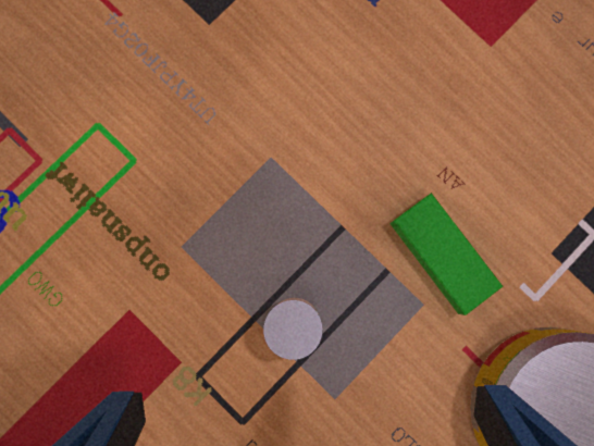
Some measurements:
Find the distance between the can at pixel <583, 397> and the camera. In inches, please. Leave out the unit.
8.9

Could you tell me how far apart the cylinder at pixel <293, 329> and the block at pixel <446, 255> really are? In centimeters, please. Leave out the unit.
8.8

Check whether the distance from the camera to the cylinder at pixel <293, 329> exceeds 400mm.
no

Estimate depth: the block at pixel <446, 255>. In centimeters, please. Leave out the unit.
25.4

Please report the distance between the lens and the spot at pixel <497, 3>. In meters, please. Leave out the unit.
0.285

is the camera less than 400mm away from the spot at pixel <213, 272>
yes

